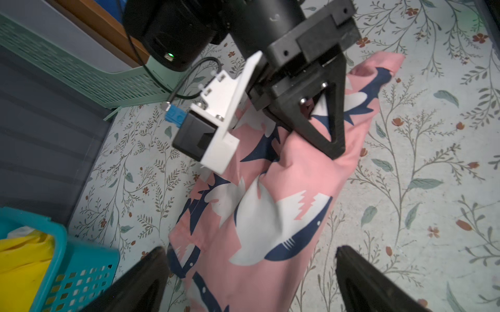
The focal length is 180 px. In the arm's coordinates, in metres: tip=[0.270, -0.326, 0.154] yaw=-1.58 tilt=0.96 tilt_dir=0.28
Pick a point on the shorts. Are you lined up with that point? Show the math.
Shorts: pixel (273, 216)
Spot straight below the gripper: (278, 249)
Error right in the picture ~ -0.002 m
Error up in the picture ~ 0.025 m
Picture right, in the arm's axes = (cos(yaw), sin(yaw)) = (cos(-1.58), sin(-1.58)) = (-0.009, -1.000)
Picture up, in the arm's axes = (-sin(yaw), cos(yaw)) = (1.000, -0.009)
Move = error right * picture right + error up * picture up = -0.002 * (-0.009, -1.000) + 0.025 * (1.000, -0.009) = (0.025, 0.002) m
New position = tip + move = (0.270, -0.326) + (0.025, 0.002) = (0.295, -0.324) m
Distance to move = sqrt(0.025**2 + 0.002**2) = 0.025 m
Lined up (within 0.02 m)? 0.025 >= 0.02, so no
